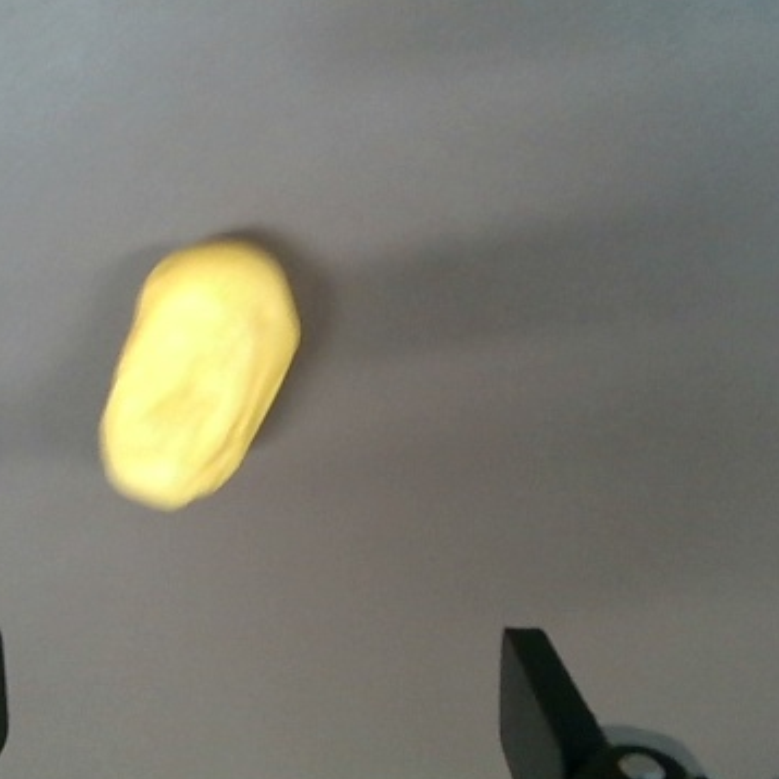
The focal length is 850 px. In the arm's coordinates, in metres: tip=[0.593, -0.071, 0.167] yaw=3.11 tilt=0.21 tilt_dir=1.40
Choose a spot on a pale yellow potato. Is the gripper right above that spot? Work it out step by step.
Pale yellow potato: at (209, 344)
Going straight down, the gripper lands at: (293, 392)
Gap right in the picture ~ -0.025 m
Gap up in the picture ~ 0.031 m
Picture right, in the arm's axes = (cos(yaw), sin(yaw)) = (cos(3.11), sin(3.11)) = (-1.000, 0.032)
Picture up, in the arm's axes = (-sin(yaw), cos(yaw)) = (-0.032, -1.000)
Move = gap right * picture right + gap up * picture up = -0.025 * (-1.000, 0.032) + 0.031 * (-0.032, -1.000) = (0.024, -0.032) m
Target = tip + move = (0.593, -0.071) + (0.024, -0.032) = (0.617, -0.103) m
Length of the move = sqrt(0.024**2 + (-0.032)**2) = 0.040 m
Lined up (within 0.02 m)? 0.040 >= 0.02, so no
